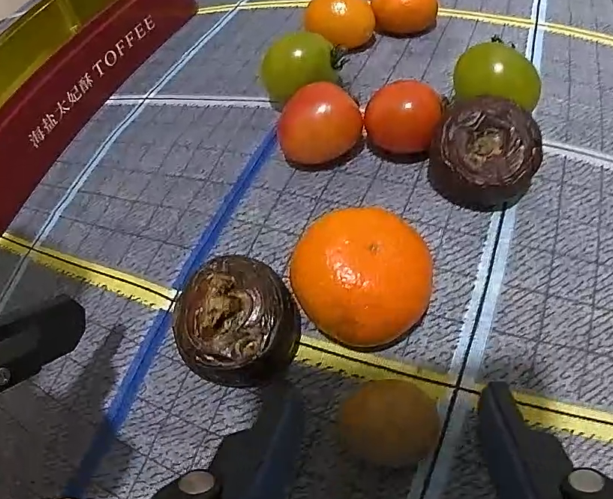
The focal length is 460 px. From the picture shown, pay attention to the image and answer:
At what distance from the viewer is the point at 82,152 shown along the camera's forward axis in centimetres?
24.1

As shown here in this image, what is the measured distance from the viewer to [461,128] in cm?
14.6

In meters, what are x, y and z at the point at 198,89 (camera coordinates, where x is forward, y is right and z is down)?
(0.245, -0.063, -0.089)

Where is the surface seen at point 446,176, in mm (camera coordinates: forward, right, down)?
(153, 48, -25)

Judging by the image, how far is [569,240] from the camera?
141mm

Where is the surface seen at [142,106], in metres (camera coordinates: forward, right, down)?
(0.251, -0.098, -0.083)

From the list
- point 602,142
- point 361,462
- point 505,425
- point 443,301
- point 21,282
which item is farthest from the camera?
point 21,282

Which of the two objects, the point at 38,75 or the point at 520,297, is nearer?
the point at 520,297

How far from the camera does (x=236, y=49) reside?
263mm

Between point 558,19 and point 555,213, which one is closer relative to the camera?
point 555,213

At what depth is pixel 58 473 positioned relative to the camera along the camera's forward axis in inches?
5.26

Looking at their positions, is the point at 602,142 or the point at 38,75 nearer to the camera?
the point at 602,142

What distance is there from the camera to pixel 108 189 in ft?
0.702

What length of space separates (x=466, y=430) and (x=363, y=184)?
0.324ft

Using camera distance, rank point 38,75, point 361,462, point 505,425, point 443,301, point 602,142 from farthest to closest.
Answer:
point 38,75 > point 602,142 > point 443,301 > point 361,462 > point 505,425

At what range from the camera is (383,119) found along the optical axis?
0.165 metres

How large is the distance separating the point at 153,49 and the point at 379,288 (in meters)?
0.262

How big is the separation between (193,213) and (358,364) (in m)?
0.095

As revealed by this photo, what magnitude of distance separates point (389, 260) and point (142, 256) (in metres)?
0.108

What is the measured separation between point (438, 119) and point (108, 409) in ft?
0.516

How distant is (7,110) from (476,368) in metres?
0.255

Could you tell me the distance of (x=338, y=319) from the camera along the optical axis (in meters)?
0.122

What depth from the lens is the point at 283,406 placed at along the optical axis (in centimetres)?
10.1
